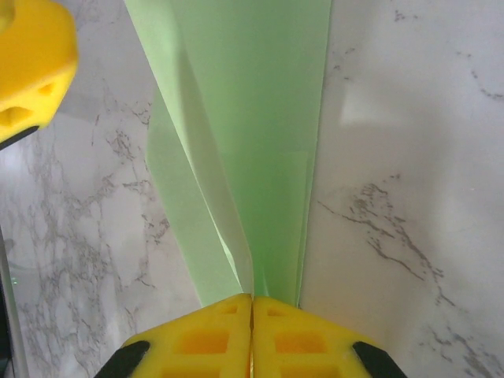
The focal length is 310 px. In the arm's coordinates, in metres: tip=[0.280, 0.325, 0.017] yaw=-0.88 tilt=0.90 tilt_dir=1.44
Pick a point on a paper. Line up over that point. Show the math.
Paper: pixel (272, 197)
Spot straight below the gripper: (268, 308)
Gap right in the picture ≈ 0.004 m
Gap up in the picture ≈ 0.035 m
Picture right, in the arm's axes = (cos(yaw), sin(yaw)) = (cos(-0.88), sin(-0.88)) = (0.637, -0.771)
Picture up, in the arm's axes = (-sin(yaw), cos(yaw)) = (0.771, 0.637)
Move = gap right × picture right + gap up × picture up = 0.004 × (0.637, -0.771) + 0.035 × (0.771, 0.637) = (0.030, 0.019) m
New position = tip + move = (0.280, 0.325) + (0.030, 0.019) = (0.310, 0.344) m
Length of the move = √(0.030² + 0.019²) = 0.036 m
Lined up before moving (within 0.02 m)? 0.036 ≥ 0.02, so no
